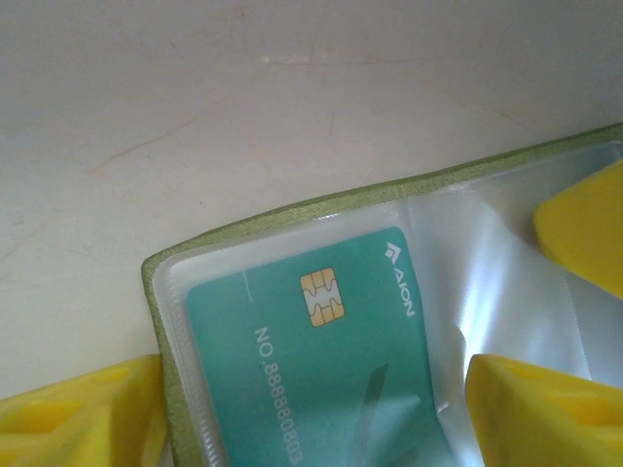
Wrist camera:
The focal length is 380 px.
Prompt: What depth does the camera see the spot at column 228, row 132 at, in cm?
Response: 10.1cm

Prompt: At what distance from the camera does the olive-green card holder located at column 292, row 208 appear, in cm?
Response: 10.1cm

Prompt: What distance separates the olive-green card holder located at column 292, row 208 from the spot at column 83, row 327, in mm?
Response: 59mm

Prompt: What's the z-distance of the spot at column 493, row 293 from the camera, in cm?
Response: 10.7cm

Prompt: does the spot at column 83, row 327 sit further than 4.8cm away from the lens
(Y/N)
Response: Y

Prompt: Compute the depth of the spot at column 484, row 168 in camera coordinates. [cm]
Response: 11.3cm

